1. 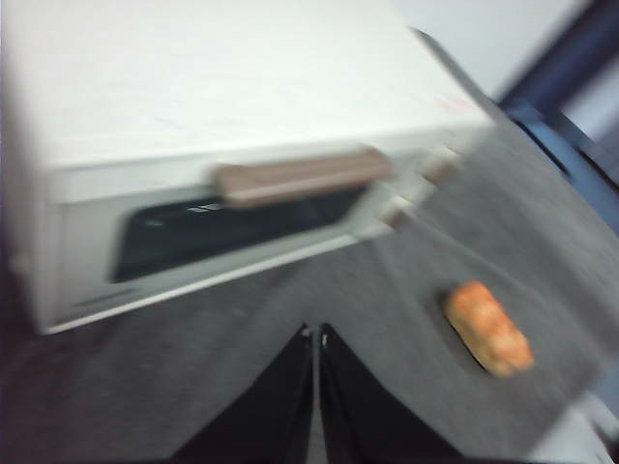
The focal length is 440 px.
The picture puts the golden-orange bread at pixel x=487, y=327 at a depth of 48.3 centimeters.
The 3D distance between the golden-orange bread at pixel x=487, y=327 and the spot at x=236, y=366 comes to 27.6 centimeters.
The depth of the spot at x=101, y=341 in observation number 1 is 34.9 centimeters.
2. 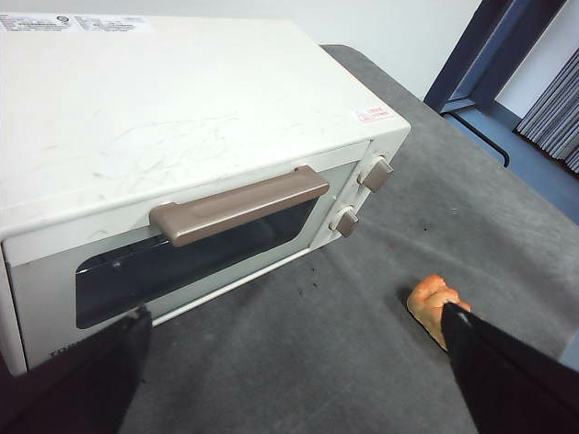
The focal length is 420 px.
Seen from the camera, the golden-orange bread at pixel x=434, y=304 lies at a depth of 49.4 centimeters.
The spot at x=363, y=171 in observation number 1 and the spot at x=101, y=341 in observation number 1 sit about 24.4 centimeters from each other.
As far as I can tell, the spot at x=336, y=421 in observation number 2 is 39.5 centimeters from the camera.
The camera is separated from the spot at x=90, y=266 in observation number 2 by 25.6 centimeters.
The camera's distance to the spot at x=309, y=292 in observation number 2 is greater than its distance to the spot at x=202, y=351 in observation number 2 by 9.1 centimeters.
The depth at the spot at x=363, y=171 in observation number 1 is 29.6 centimeters.
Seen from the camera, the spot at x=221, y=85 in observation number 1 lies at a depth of 26.8 centimeters.
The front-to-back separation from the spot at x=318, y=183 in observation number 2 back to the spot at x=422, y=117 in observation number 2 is 63.2 centimeters.
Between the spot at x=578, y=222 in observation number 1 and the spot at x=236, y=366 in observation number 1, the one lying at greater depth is the spot at x=578, y=222 in observation number 1.
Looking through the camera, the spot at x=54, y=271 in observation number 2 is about 23.8 centimeters away.
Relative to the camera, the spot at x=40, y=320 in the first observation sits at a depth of 29.5 centimeters.
